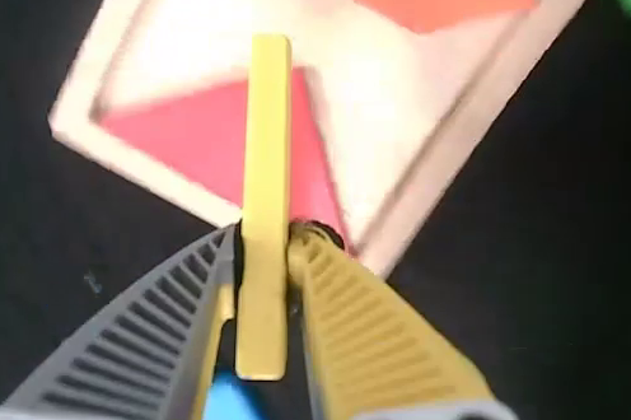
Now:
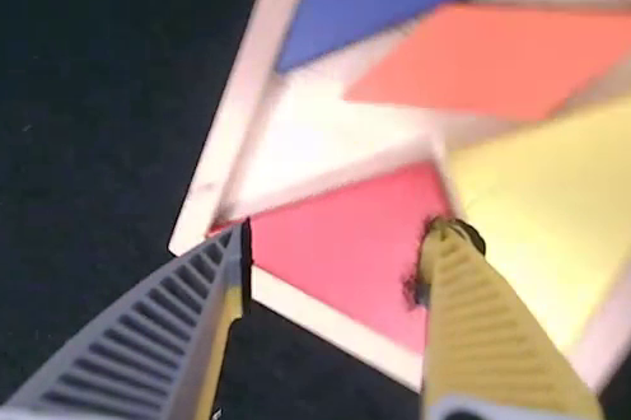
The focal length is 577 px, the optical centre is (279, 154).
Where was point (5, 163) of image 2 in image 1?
out of view
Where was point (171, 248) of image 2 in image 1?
[52, 124]
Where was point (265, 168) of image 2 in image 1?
[146, 60]
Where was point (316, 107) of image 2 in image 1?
[198, 9]
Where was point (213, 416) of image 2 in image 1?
[79, 284]
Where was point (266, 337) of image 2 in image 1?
[135, 215]
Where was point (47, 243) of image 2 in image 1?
out of view
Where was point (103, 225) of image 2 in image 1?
out of view
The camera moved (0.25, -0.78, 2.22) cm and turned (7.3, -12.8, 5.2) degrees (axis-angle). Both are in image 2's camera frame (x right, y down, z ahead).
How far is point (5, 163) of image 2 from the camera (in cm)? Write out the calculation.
In image 1: out of view, so can't triangulate
Estimated depth ~ 19.6 cm
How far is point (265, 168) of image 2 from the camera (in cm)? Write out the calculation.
In image 1: (146, 60)
Lens distortion: small
Corrected for the turn = (146, 60) rotated by (-7.3, 12.8, -5.2) degrees = (274, 142)
Disparity in y = 142 - 168 = -26 px
Pixels from centre = 142 - 154 = -12 px
Depth = (focal length * move down - pixels from centre * move ahead) / disparity = (577 * (-0.78) - (-12) * 2.22) / (-26) = (-450.06 - (-26.64)) / (-26) = -423.42 / (-26) = 16.3 cm
